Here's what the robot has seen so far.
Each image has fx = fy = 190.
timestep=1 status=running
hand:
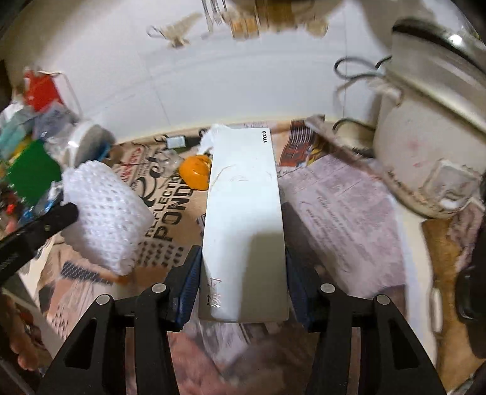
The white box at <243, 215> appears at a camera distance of 5 inches.
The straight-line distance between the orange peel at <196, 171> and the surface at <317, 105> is 12 inches.
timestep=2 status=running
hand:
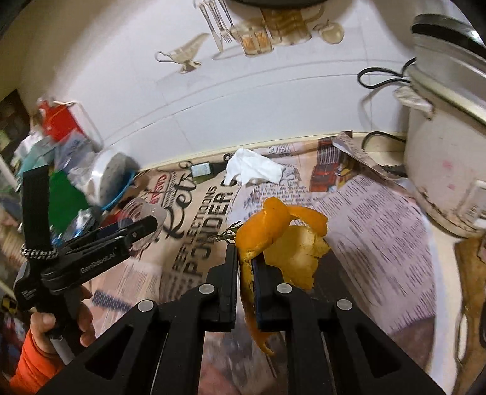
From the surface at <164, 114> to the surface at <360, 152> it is 17 inches.
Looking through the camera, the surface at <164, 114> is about 16 inches away.
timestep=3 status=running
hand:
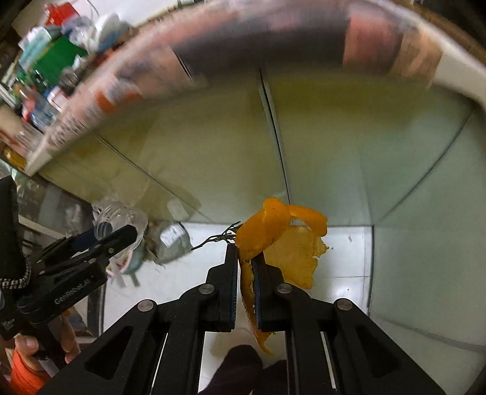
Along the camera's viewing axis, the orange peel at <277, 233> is 5 inches out.
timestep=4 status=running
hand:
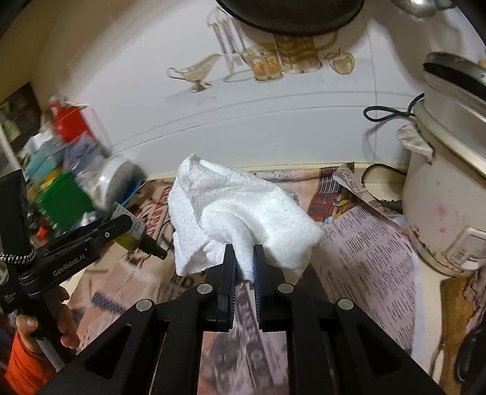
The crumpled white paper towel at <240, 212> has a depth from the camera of 6 inches.
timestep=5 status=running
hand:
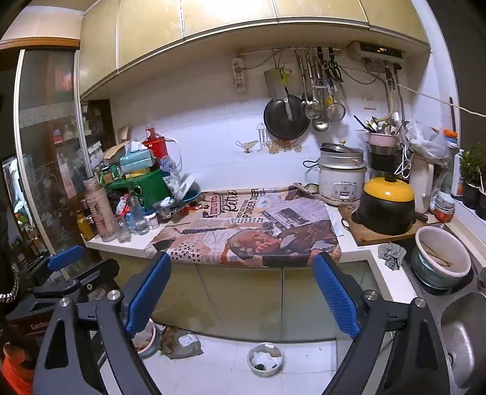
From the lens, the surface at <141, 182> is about 35 inches away.
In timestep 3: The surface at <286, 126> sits 9 inches from the camera.
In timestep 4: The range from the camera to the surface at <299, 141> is 15 inches.
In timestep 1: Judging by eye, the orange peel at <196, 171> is 13 inches from the camera.
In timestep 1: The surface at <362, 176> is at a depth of 12 inches.
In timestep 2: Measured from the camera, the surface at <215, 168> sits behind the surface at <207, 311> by 15 inches.
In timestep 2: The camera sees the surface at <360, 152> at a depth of 11 inches.
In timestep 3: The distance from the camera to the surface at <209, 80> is 6 inches.
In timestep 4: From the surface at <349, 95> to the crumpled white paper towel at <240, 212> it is 12 inches.
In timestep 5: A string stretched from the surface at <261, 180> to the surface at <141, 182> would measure 26 inches.
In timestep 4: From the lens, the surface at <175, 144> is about 20 inches away.
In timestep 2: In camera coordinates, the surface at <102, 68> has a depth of 12 inches.
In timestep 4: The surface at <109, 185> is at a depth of 18 inches.
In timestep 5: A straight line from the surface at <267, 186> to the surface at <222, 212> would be 13 inches long.
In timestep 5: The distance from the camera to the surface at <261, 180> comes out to 43 inches.
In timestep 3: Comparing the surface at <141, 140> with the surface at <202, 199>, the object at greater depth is the surface at <202, 199>.
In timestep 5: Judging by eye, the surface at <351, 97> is 32 inches from the camera.
